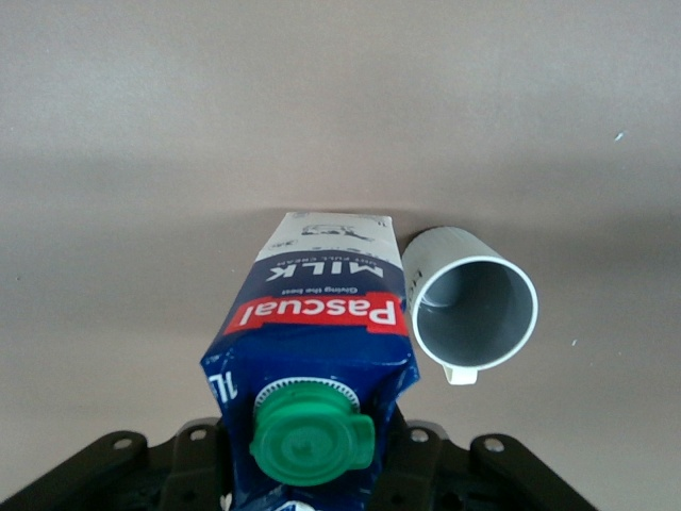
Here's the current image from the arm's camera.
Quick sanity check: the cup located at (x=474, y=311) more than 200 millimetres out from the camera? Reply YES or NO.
YES
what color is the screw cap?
green
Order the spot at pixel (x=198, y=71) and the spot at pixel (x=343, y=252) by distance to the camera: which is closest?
spot at pixel (x=343, y=252)
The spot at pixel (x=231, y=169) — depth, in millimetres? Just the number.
338
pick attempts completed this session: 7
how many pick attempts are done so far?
7 pick attempts are done this session.
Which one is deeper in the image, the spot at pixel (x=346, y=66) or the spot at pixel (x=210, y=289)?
spot at pixel (x=210, y=289)
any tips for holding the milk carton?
grip gently, don't crush the sides
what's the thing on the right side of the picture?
It's a mug lying with its open end facing the camera.
